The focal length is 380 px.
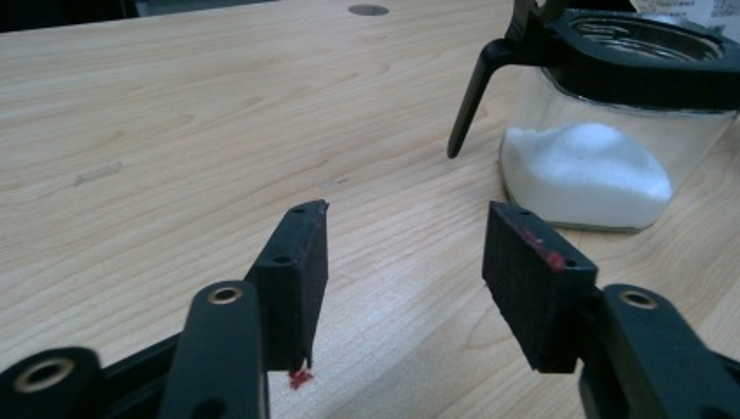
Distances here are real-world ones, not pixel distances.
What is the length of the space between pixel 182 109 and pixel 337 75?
120mm

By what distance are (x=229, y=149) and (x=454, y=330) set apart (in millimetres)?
163

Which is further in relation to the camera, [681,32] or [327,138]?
[327,138]

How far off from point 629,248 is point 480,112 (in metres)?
0.137

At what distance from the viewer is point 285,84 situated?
0.959ft

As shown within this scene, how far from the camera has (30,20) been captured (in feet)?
3.682

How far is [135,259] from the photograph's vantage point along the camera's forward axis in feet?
0.527

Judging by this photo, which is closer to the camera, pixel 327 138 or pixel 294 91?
pixel 327 138

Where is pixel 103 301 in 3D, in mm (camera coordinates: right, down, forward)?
(-103, 35, 145)

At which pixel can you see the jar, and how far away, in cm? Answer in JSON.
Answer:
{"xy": [602, 131], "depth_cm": 15.4}

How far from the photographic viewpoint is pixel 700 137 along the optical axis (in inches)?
5.77

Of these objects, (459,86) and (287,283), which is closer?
(287,283)

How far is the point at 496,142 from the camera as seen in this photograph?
0.243 meters

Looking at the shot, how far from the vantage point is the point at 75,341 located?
13.3cm

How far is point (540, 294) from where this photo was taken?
7.4 centimetres

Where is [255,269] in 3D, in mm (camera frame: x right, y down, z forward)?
(-22, 11, 72)

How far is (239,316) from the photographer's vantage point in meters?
0.062

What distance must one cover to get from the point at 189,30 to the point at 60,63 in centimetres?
11.8
